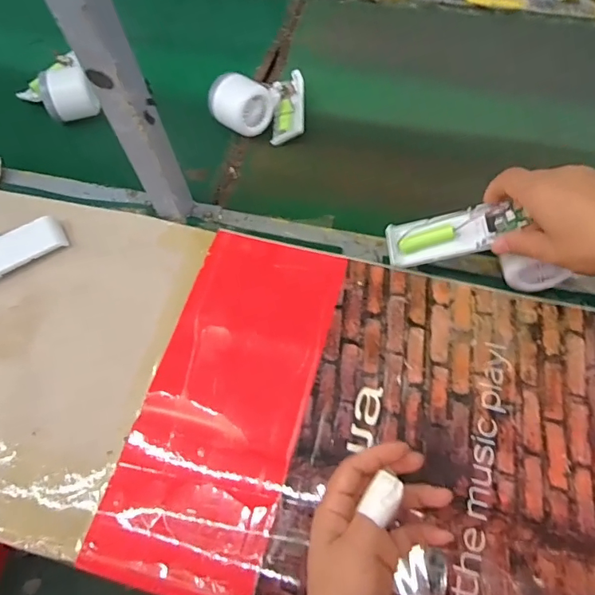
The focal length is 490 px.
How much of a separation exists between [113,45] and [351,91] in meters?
0.391

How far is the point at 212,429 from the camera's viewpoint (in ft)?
1.387

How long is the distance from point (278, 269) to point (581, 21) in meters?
0.547

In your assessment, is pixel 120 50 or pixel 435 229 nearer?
pixel 120 50

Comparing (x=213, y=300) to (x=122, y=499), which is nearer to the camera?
(x=122, y=499)

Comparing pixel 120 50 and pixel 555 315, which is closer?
pixel 120 50

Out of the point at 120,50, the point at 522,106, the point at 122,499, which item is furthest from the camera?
the point at 522,106

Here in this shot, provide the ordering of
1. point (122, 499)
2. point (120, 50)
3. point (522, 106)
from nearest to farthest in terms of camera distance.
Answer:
point (120, 50) → point (122, 499) → point (522, 106)

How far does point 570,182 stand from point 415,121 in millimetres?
379

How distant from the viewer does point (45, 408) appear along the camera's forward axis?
450 millimetres

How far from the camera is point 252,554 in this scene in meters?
0.385

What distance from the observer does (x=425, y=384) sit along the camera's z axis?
0.436 metres

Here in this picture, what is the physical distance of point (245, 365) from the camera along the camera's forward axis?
17.81 inches

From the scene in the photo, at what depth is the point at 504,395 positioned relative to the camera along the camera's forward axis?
0.429m

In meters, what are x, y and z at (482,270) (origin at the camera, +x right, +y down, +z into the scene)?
(0.184, -0.026, 0.489)

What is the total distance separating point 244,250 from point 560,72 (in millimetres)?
519

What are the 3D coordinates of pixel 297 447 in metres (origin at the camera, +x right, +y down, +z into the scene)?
(0.000, 0.127, 0.419)

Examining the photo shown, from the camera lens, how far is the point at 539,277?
1.456 feet

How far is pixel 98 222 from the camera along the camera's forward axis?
0.520 metres

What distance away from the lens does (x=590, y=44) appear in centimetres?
66.1

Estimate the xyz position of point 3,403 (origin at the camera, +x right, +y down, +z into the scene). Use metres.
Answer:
(-0.266, 0.097, 0.447)

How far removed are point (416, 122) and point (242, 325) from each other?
0.420m

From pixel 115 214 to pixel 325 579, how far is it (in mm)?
399
